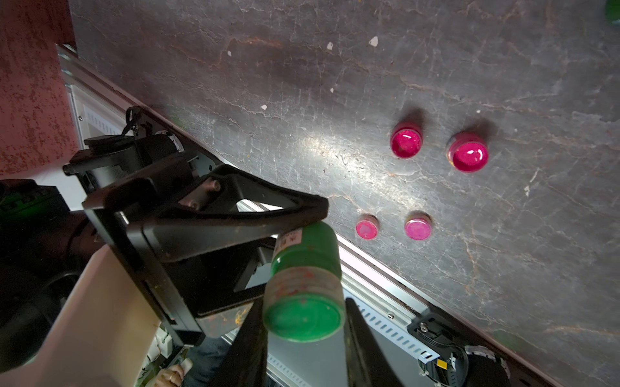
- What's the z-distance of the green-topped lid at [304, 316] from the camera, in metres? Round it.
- 0.08 metres
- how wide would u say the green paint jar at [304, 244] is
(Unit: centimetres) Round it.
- 3 centimetres
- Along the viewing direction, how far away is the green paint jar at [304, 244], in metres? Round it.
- 0.10 metres
